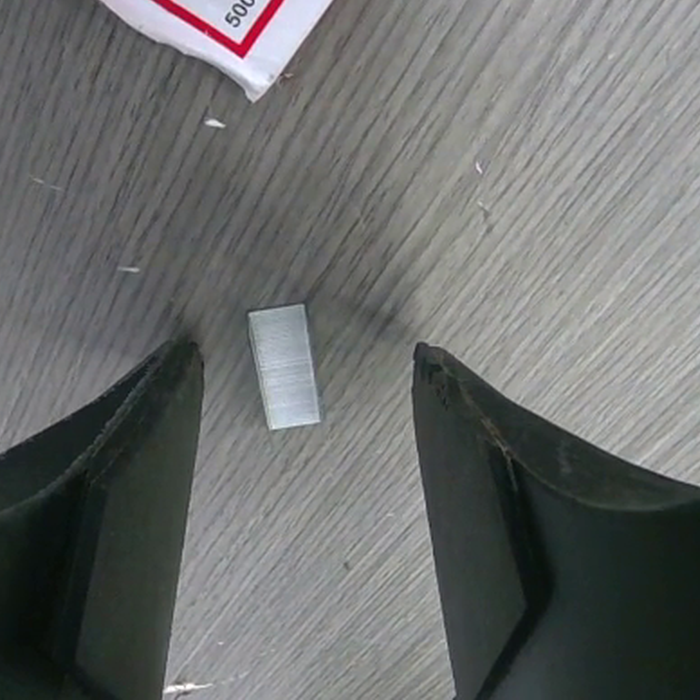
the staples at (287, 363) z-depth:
6 inches.
